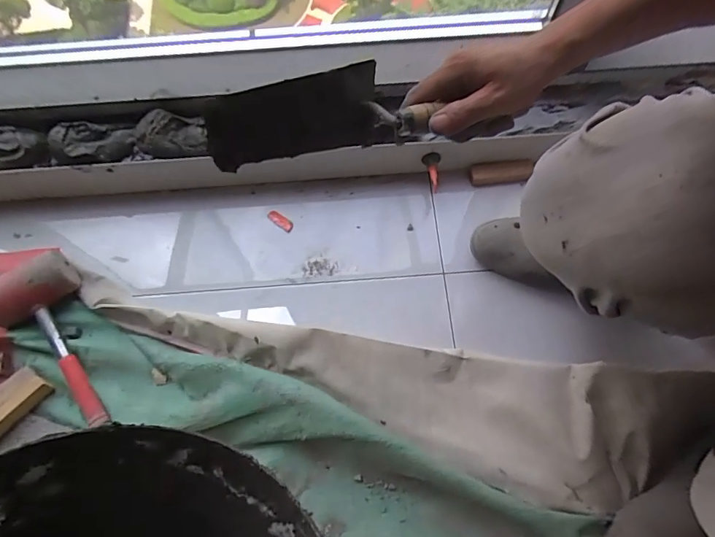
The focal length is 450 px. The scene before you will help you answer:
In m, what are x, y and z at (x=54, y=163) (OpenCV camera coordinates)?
(-0.490, -0.170, 0.725)

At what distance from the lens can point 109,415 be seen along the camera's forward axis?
63.8 centimetres

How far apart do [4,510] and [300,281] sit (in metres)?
0.451

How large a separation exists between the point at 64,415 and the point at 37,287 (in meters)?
0.192

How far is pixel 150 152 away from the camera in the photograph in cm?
72.2

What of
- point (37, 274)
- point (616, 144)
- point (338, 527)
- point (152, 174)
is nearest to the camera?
point (616, 144)

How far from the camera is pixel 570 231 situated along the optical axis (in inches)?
10.90

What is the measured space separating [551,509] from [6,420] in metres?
0.742

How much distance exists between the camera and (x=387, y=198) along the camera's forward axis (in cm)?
79.4

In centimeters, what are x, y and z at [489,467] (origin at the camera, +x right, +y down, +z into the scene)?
(17.5, 26.5, 59.8)

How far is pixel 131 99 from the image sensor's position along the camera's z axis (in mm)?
733

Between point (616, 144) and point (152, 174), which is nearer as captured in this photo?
point (616, 144)

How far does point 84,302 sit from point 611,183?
728 millimetres

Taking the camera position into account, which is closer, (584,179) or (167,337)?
(584,179)

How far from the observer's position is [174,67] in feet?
2.549

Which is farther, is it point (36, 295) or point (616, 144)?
point (36, 295)

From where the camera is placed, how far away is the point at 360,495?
603 mm

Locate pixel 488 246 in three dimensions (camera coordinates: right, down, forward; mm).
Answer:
(205, -34, 705)

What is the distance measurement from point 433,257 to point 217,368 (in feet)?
1.218

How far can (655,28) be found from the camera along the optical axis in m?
0.444

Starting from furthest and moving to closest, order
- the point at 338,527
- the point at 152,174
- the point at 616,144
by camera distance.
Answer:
the point at 152,174, the point at 338,527, the point at 616,144

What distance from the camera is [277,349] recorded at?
634mm

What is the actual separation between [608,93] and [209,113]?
69.8cm
